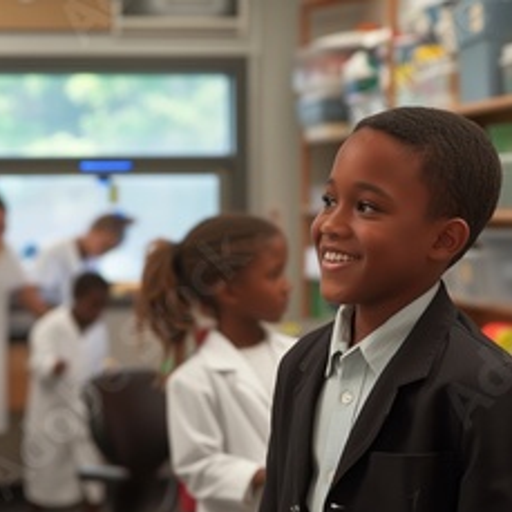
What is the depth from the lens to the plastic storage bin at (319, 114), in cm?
564.1
